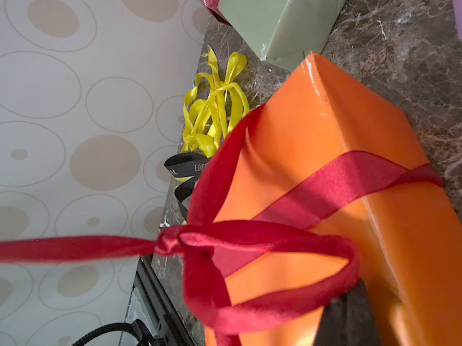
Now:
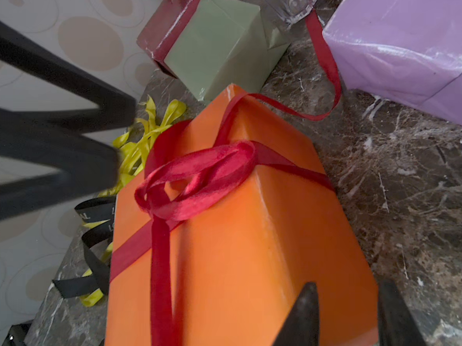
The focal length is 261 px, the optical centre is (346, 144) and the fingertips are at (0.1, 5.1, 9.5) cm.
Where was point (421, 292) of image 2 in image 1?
out of view
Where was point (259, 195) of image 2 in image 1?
[380, 245]
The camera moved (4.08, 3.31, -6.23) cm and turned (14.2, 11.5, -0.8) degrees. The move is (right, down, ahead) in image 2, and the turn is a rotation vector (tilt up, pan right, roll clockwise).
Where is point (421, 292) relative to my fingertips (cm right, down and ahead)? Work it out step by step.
Same point in image 1: out of view, so can't triangulate
Depth: about 18.6 cm
Right of the camera: about 5.3 cm
Down from the camera: about 9.9 cm
Offset = (right, down, depth) - fingertips = (5.3, 9.9, 18.6) - (0.1, 5.1, 9.5) = (5.2, 4.8, 9.1) cm
Would the fingertips close on that exact spot? no
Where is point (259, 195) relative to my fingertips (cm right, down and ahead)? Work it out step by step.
Same point in image 1: (380, 245)
Lens distortion: small
Corrected for the turn = (380, 245) rotated by (-14.2, -11.5, 0.8) degrees = (326, 329)
Disparity in y = 329 - 195 = 134 px
Pixels from centre = 329 - 144 = 185 px
Depth = (focal length * move down - pixels from centre * move ahead) / disparity = (261 * 3.31 - 185 * (-6.23)) / 134 = (863.91 - (-1152.55)) / 134 = 2016.46 / 134 = 15.0 cm
Right of the camera: about -5.0 cm
Down from the camera: about 2.7 cm
Offset = (right, down, depth) - fingertips = (-5.0, 2.7, 15.0) - (0.1, 5.1, 9.5) = (-5.1, -2.4, 5.5) cm
Would the fingertips close on that exact spot? no
